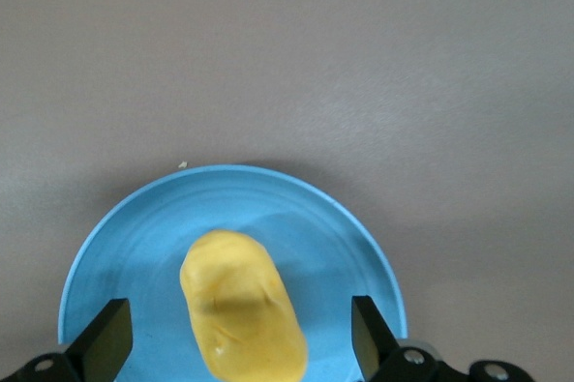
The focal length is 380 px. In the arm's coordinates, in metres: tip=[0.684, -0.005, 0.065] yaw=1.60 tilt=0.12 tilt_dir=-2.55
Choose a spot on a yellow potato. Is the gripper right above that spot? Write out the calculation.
Yellow potato: at (252, 344)
Going straight down, the gripper lands at: (247, 287)
Gap right in the picture ≈ 0.002 m
Gap up in the picture ≈ -0.027 m
Picture right, in the arm's axes = (cos(yaw), sin(yaw)) = (cos(1.60), sin(1.60)) = (-0.029, 1.000)
Picture up, in the arm's axes = (-sin(yaw), cos(yaw)) = (-1.000, -0.029)
Move = gap right × picture right + gap up × picture up = 0.002 × (-0.029, 1.000) + (-0.027) × (-1.000, -0.029) = (0.027, 0.003) m
Goal = tip + move = (0.684, -0.005) + (0.027, 0.003) = (0.711, -0.002) m
Distance to move = √(0.027² + 0.003²) = 0.027 m
Lined up (within 0.02 m)? 0.027 ≥ 0.02, so no
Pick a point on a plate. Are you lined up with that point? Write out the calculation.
Plate: at (327, 259)
Going straight down, the gripper lands at: (247, 287)
Gap right in the picture ≈ 0.044 m
Gap up in the picture ≈ 0.005 m
Picture right, in the arm's axes = (cos(yaw), sin(yaw)) = (cos(1.60), sin(1.60)) = (-0.029, 1.000)
Picture up, in the arm's axes = (-sin(yaw), cos(yaw)) = (-1.000, -0.029)
Move = gap right × picture right + gap up × picture up = 0.044 × (-0.029, 1.000) + 0.005 × (-1.000, -0.029) = (-0.006, 0.044) m
Goal = tip + move = (0.684, -0.005) + (-0.006, 0.044) = (0.678, 0.039) m
Distance to move = √((-0.006)² + 0.044²) = 0.044 m
Lined up (within 0.02 m)? 0.044 ≥ 0.02, so no
